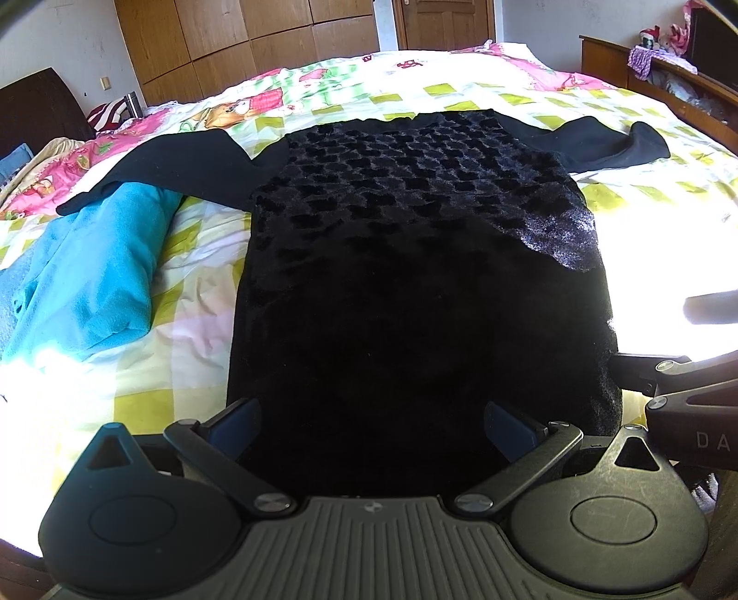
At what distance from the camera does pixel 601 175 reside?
1.022 ft

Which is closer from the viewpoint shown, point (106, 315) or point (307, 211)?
point (106, 315)

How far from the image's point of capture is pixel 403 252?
0.799 ft

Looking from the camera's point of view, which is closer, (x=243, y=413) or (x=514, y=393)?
(x=243, y=413)

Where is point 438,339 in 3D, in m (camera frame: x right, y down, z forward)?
(0.036, 0.012, 0.189)

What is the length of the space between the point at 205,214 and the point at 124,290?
160 millimetres

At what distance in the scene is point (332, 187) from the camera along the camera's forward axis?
0.334 metres

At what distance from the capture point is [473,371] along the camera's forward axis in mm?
174

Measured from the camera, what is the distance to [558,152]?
330mm

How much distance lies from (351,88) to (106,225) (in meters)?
0.570

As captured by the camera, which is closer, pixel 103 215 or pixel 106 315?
pixel 106 315

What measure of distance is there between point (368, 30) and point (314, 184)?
2222mm

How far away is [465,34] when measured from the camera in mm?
2105

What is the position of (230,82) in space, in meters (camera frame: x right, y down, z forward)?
(-0.961, -1.596, 1.763)

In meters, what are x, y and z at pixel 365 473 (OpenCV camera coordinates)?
(-0.004, 0.074, 0.153)

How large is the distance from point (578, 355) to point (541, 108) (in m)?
0.510

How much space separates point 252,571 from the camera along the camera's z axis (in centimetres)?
4.1

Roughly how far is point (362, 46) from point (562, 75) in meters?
1.762

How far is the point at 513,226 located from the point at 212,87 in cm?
244.4

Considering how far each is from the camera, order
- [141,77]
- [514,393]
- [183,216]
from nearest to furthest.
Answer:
[514,393] < [183,216] < [141,77]

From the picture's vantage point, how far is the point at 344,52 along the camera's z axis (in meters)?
1.786

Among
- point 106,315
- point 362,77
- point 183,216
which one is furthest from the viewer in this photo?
point 362,77

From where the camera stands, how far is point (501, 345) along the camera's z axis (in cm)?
17.9
